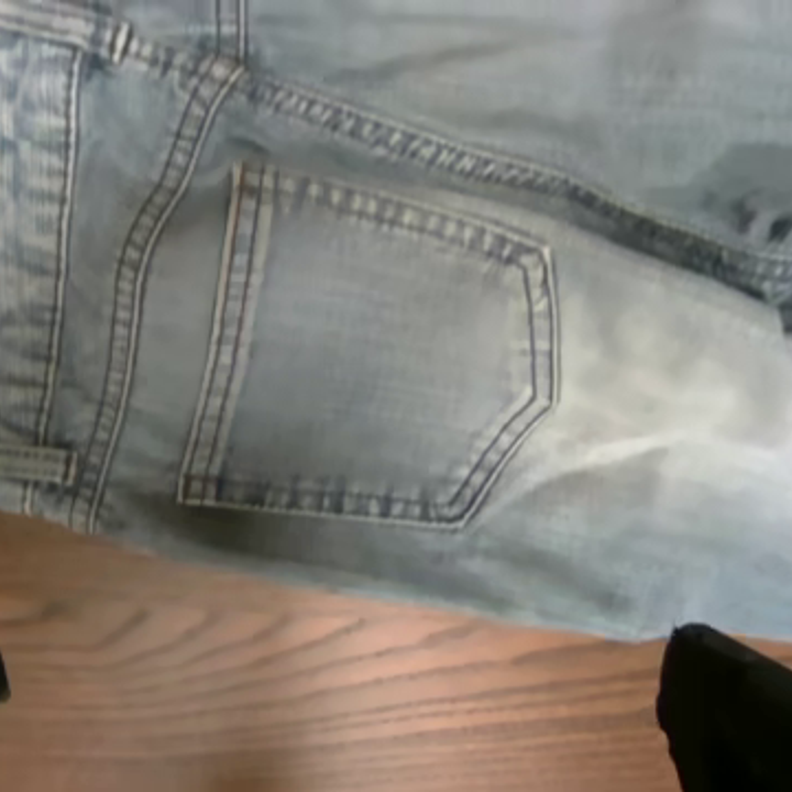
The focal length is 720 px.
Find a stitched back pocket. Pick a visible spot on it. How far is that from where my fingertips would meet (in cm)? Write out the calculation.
Where the fingertips would meet: at (318, 651), depth ≈ 9.5 cm
Stitched back pocket: at (379, 383), depth ≈ 27.2 cm
Forward = object depth - fingertip depth = 27.2 - 9.5 = 17.7 cm
Right of the fingertips ≈ 2.1 cm
Down from the fingertips ≈ -3.9 cm
Straight-line distance = √(forward² + right² + down²) = √(17.7² + 2.1² + (-3.9)²) = 18.2 cm
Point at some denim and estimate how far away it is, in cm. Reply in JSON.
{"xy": [423, 331], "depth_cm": 26.7}
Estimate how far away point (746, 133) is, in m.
0.26
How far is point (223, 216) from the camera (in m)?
0.26
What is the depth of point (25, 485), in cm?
28.4
